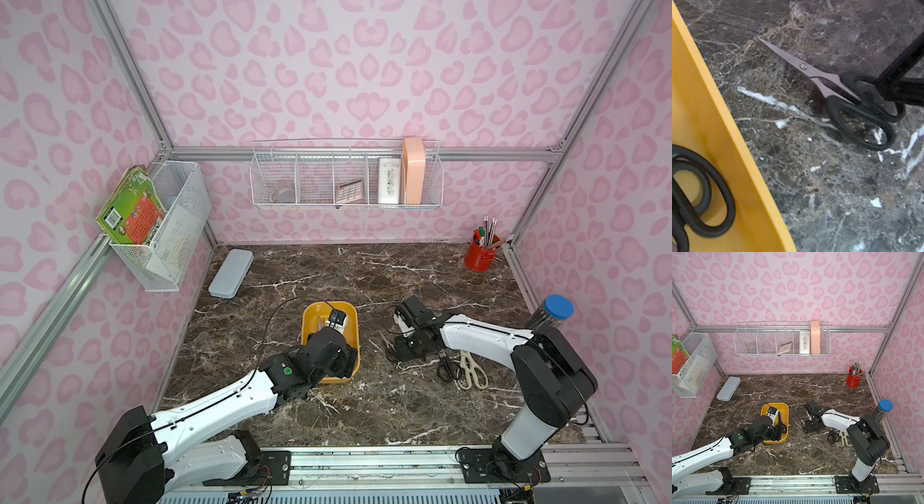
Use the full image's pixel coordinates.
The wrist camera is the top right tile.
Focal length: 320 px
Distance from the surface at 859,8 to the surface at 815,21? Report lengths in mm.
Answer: Looks like 45 millimeters.
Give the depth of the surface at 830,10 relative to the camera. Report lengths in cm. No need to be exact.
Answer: Close to 30 centimeters.
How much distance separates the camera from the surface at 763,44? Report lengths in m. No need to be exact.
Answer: It's roughly 0.27 meters from the lens.
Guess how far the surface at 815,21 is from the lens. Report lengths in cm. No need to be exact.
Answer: Approximately 29 centimeters.
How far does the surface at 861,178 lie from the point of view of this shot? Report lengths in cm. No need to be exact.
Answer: Somewhere near 27 centimeters.
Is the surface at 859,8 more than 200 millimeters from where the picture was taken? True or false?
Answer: true
